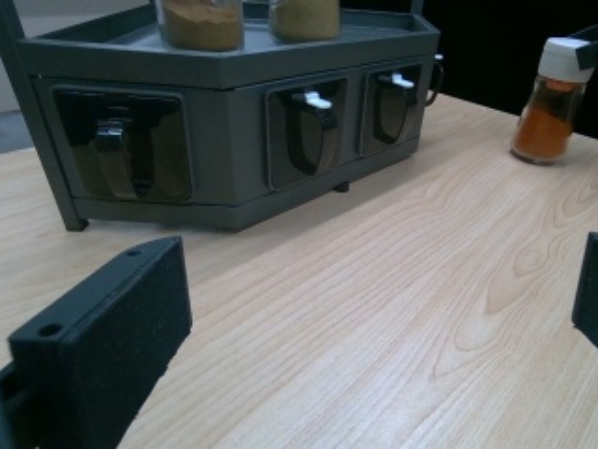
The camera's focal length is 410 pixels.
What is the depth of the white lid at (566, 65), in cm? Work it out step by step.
Physical span: about 4.7 cm
Opposite edges: (566, 38), (566, 81)
Span in pixels = 81 - 38 = 43 px
Distance from the camera = focal length * physical span / span in pixels = 410 * 4.7 / 43 = 44.8 cm
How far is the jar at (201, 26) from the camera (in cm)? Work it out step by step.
Physical span: about 5.6 cm
Opposite edges: (159, 26), (242, 26)
Span in pixels = 242 - 159 = 83 px
Distance from the camera = focal length * physical span / span in pixels = 410 * 5.6 / 83 = 27.7 cm
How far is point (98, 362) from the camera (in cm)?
6.2
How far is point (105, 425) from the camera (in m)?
0.064
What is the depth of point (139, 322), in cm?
7.3
